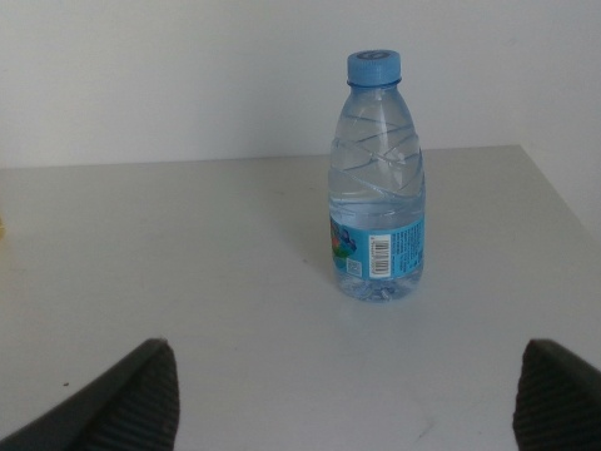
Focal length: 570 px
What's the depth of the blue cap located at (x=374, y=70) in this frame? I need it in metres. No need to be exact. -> 0.32
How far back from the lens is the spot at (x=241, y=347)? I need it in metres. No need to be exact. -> 0.37
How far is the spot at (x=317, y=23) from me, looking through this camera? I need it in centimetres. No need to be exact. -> 57
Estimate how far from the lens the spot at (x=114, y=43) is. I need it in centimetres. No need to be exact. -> 59
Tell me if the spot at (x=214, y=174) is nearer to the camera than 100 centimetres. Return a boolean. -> True
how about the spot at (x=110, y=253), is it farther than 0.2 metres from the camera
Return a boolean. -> True
